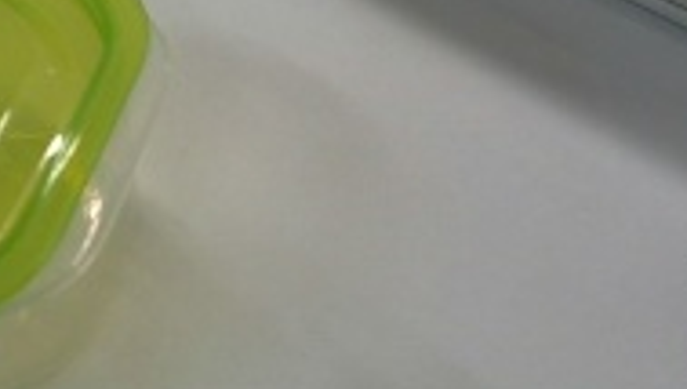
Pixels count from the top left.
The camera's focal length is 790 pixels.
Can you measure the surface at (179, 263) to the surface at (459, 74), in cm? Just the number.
8.6
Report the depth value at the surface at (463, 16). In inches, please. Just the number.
8.6
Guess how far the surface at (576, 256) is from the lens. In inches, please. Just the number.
7.1
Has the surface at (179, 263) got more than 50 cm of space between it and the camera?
no
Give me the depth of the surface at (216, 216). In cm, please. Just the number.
18.7
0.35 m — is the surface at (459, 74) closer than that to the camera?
yes
